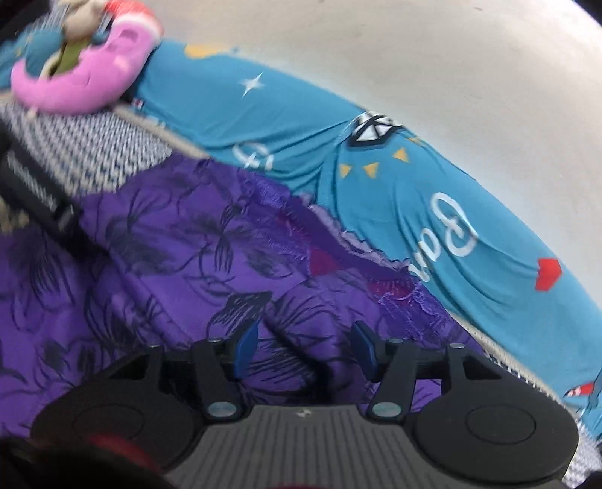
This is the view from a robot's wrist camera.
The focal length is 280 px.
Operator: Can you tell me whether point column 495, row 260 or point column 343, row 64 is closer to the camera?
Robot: point column 495, row 260
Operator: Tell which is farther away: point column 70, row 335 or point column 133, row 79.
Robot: point column 133, row 79
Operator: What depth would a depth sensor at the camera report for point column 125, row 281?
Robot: around 152 mm
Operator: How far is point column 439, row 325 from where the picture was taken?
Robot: around 280 mm
